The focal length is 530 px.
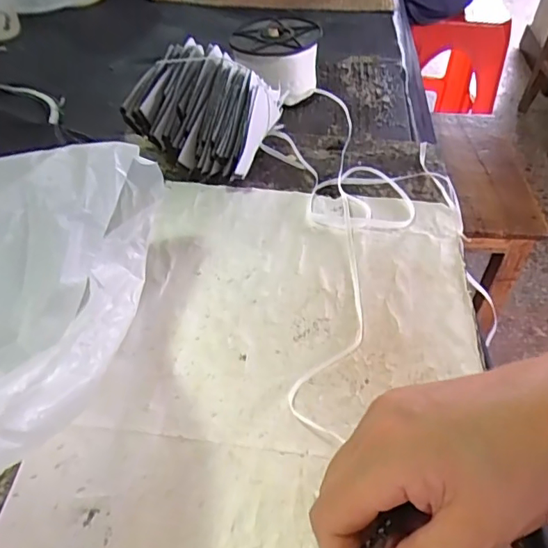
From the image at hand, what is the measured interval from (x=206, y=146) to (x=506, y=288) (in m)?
0.664

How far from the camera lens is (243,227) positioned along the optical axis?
1.336 feet

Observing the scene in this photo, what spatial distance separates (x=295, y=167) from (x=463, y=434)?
30.9cm

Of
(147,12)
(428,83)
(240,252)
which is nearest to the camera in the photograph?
(240,252)

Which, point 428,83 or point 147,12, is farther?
point 428,83

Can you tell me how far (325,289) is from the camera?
364 millimetres

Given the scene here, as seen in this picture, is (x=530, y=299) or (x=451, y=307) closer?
(x=451, y=307)

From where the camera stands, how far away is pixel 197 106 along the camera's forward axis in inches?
16.66

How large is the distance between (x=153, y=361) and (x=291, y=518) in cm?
12.3

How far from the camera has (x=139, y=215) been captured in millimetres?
332

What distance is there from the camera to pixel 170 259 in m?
0.379

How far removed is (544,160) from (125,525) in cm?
189.3

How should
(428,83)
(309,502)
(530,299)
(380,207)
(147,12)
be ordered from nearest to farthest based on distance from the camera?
1. (309,502)
2. (380,207)
3. (147,12)
4. (530,299)
5. (428,83)

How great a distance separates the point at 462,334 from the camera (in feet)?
1.120

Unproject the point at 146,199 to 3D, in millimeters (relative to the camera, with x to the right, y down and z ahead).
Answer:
(-84, -49, 345)

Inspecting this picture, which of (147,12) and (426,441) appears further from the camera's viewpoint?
(147,12)

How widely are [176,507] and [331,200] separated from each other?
26.5cm

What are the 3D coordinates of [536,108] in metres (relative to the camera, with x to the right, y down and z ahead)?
(1.013, -0.640, 2.026)

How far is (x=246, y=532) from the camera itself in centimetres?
25.5

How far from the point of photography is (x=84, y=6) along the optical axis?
77.9 centimetres

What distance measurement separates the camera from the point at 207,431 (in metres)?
0.291

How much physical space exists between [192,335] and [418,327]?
148 mm

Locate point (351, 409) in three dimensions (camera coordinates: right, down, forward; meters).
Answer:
(0.045, 0.078, 0.302)
